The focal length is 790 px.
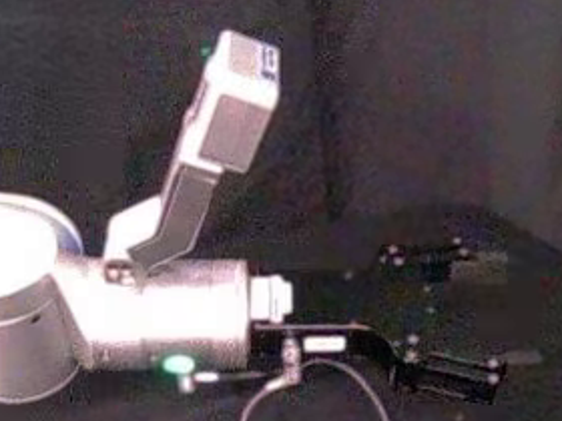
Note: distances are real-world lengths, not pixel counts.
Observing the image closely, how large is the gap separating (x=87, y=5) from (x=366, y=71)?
0.275m

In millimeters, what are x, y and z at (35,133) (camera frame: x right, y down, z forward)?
(-228, -70, 789)

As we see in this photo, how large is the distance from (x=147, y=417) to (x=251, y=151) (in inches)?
11.05

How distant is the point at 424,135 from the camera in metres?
0.875

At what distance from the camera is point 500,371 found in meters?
0.378

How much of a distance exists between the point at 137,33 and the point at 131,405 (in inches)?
14.46

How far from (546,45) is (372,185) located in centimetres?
24.1

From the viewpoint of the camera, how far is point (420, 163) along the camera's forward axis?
88.7cm

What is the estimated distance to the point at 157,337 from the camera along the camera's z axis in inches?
15.64

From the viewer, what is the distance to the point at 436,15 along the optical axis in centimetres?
83.1

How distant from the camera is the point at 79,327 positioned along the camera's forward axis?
1.298 feet

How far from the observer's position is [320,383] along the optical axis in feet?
1.829

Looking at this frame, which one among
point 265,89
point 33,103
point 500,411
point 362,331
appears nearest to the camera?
point 265,89

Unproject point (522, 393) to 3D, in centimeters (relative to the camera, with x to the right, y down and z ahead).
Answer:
(16.7, 12.6, 52.2)

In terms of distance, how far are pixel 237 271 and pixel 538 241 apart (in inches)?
19.70

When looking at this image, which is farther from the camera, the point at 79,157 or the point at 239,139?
the point at 79,157

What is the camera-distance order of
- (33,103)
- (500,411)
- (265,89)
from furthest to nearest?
(33,103), (500,411), (265,89)

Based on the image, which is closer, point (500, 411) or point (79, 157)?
point (500, 411)

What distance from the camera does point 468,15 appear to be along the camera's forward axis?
2.736ft

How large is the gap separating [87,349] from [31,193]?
44.1 cm

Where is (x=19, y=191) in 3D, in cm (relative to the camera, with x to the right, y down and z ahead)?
(-25.0, -1.6, 80.7)

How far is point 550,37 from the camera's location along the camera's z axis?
84.7 cm
